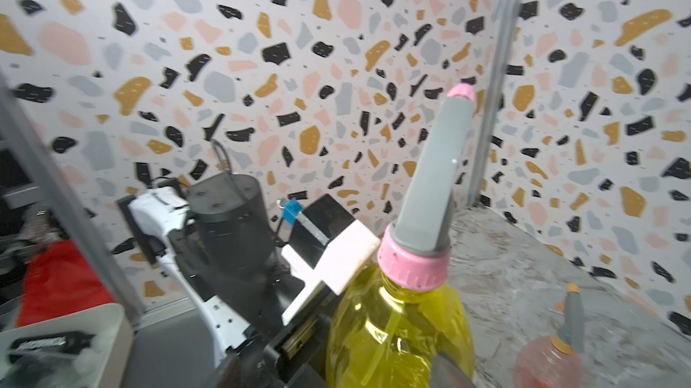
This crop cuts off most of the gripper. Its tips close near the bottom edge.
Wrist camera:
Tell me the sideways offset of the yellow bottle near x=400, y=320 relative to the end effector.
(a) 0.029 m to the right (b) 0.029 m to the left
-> a
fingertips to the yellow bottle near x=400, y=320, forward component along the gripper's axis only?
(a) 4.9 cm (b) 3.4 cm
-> b
